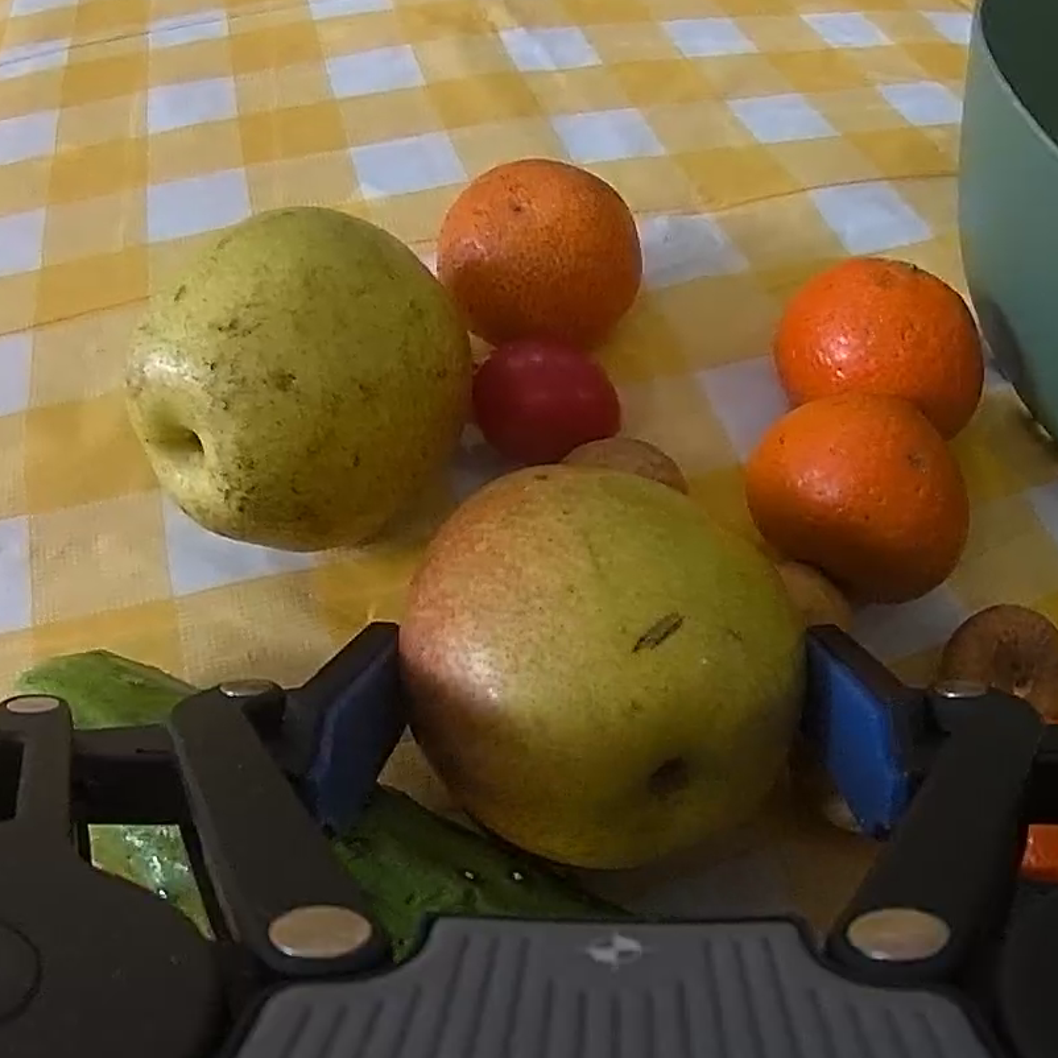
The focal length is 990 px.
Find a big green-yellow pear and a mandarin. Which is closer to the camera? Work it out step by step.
Big green-yellow pear: at (604, 665), depth: about 11.9 cm
Mandarin: at (875, 326), depth: about 20.1 cm
Comparison: 11.9 < 20.1
Answer: big green-yellow pear
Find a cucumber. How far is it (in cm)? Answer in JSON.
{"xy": [413, 862], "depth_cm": 12.2}
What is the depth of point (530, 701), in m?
0.119
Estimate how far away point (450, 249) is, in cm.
21.9
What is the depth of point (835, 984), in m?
0.055
